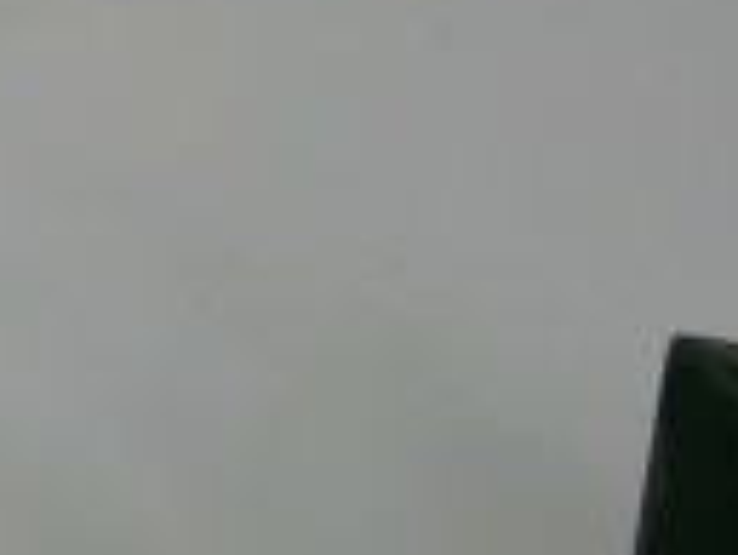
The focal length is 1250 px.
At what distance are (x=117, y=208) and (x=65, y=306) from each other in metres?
0.03

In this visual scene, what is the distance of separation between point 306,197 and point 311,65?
3.5cm

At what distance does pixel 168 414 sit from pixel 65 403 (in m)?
0.02

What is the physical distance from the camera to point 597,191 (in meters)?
0.24

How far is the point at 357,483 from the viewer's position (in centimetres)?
20.6

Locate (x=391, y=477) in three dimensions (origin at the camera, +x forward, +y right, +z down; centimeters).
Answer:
(20.7, 0.3, 3.2)

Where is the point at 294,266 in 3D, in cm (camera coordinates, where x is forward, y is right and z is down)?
(23.2, -1.4, -0.2)

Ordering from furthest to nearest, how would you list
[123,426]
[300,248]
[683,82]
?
[683,82], [300,248], [123,426]

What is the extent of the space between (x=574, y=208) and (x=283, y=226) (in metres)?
0.05

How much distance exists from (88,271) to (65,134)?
3.7 cm

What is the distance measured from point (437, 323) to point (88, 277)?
6.4 cm

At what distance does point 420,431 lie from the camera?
0.21 m

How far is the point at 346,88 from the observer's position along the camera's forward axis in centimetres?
25.8

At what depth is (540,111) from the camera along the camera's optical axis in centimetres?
25.4

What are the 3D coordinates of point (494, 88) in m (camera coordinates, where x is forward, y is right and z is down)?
(0.258, 0.023, -0.037)

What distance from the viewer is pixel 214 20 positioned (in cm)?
27.1

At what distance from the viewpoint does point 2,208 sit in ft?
0.79

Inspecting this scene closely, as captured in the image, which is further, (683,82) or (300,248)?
(683,82)

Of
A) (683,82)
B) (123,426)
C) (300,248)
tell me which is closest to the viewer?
(123,426)

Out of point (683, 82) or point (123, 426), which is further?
point (683, 82)

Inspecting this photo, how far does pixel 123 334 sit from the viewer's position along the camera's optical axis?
22.3cm

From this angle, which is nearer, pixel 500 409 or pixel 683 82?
pixel 500 409

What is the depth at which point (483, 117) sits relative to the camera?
0.25 m
